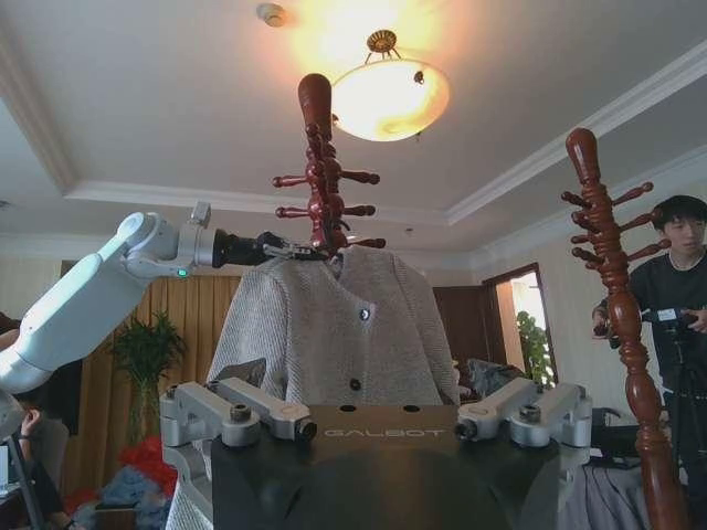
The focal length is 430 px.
What's the z-distance of the turned red-brown wooden coat stand @ x=323, y=165 from the camera? Reply in plain English.

The distance from the camera to the turned red-brown wooden coat stand @ x=323, y=165 is 3.3 feet.

Depth estimate for the spot at x=293, y=34, please. Reply in plain English.

The photo places the spot at x=293, y=34 at a depth of 6.7 feet.

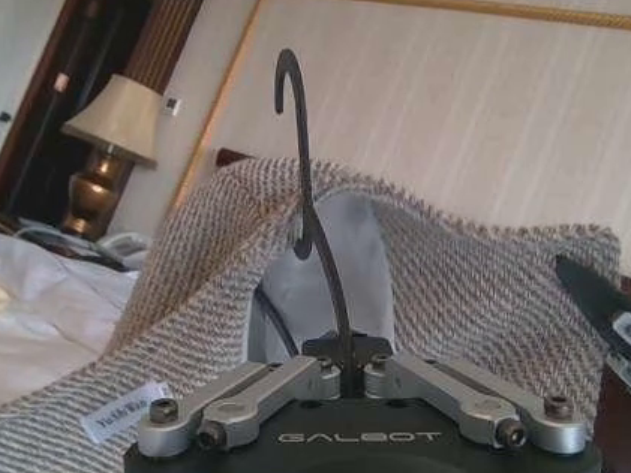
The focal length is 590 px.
What's the z-distance of the spot at x=272, y=41 from the camera? Reply in plain English.

The distance from the camera to the spot at x=272, y=41 is 8.5 feet.

Depth estimate for the spot at x=552, y=3, please. Reply in plain English.

The photo places the spot at x=552, y=3 at a depth of 6.5 feet.

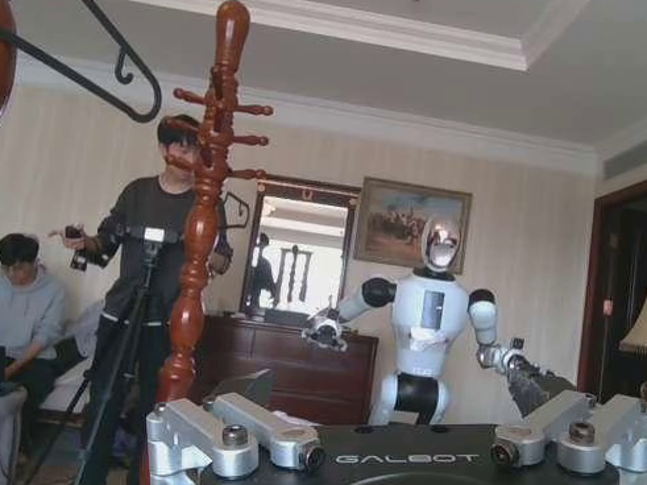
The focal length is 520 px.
What's the z-distance of the spot at x=498, y=95 from the camera? Reply in plain English.

The distance from the camera to the spot at x=498, y=95 is 10.8 feet.

Depth estimate for the dark wooden dresser @ x=285, y=368, please. Reply in plain English.

The photo places the dark wooden dresser @ x=285, y=368 at a depth of 10.4 feet.

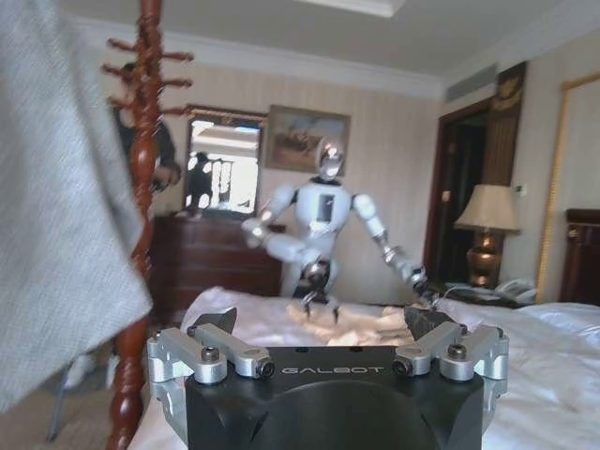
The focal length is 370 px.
What's the z-distance of the spot at x=166, y=204 from the camera? Reply in plain English.

The distance from the camera to the spot at x=166, y=204 is 11.3 feet.

Depth estimate for the spot at x=111, y=22, please. Reply in plain English.

The photo places the spot at x=111, y=22 at a depth of 10.6 feet.

